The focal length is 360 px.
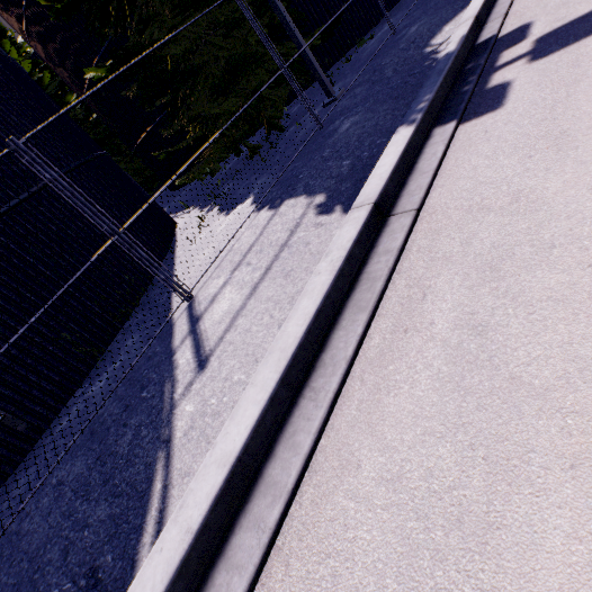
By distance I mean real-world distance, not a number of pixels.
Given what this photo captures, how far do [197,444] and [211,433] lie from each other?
172 mm

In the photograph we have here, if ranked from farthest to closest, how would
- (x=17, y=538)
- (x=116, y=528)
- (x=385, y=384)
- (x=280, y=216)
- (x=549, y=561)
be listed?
(x=280, y=216), (x=17, y=538), (x=116, y=528), (x=385, y=384), (x=549, y=561)

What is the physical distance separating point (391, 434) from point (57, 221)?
7.72m

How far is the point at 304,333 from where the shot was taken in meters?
3.08

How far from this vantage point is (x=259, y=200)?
7014 millimetres

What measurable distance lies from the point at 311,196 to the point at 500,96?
286 cm

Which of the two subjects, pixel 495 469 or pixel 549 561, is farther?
pixel 495 469

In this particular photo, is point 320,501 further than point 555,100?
No

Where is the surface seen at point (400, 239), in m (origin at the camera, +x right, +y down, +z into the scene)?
(1.00, -0.55, 3.50)

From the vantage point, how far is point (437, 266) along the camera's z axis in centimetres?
303

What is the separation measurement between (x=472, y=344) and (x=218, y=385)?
109 inches

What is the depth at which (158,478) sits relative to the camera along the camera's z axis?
11.9 ft

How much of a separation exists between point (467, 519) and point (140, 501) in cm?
311

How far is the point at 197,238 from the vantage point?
8.73 meters

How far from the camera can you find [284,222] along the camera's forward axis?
597 cm

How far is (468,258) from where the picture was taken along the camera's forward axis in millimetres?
2874

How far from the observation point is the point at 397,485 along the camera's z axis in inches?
80.4

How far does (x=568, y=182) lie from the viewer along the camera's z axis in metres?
2.76

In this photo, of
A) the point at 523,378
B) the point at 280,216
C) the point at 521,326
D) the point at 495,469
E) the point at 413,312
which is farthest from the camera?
the point at 280,216

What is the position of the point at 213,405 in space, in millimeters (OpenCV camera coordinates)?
(-909, 1195, 3933)

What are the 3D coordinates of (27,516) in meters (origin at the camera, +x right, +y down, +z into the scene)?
(-3.26, 2.66, 4.32)

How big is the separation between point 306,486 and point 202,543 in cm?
77
